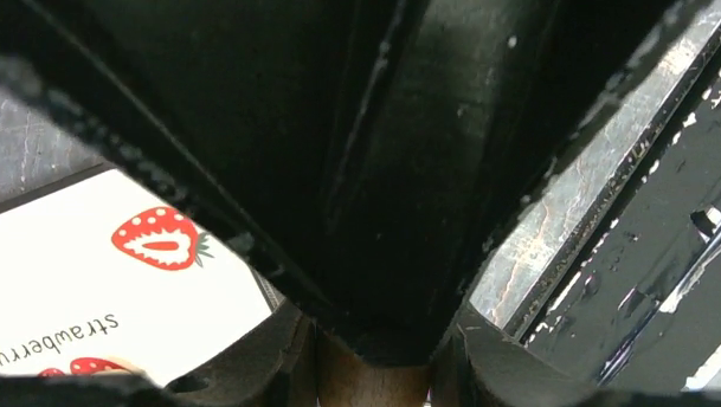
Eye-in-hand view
Is the spot at pixel (377, 210) more in the foreground than the spot at pixel (95, 260)?
Answer:
yes
Check: the spot at pixel (342, 253) nearer than 20 centimeters to camera?
Answer:
yes
What depth does the camera see the spot at pixel (76, 331) at in cm?
Answer:
approx. 38.0 centimeters
Work out how far the spot at pixel (377, 210) is from the spot at pixel (669, 250). Answer in cm.
Answer:
approx. 32.1 centimeters
Estimate how far the spot at pixel (95, 260) lies from the spot at pixel (140, 256) in the physical scene. Answer in cm.
Answer:
approx. 3.3 centimeters
In this picture, how far from the camera is the spot at pixel (98, 241) in cm?
Answer:
approx. 35.4 centimeters
For this image, determine the depth of the spot at pixel (669, 250). Answer in cm.
Answer:
approx. 31.8 centimeters
Tell me the distance from the viewpoint to the spot at pixel (140, 256). Answer in cm.
Answer:
approx. 35.5 centimeters
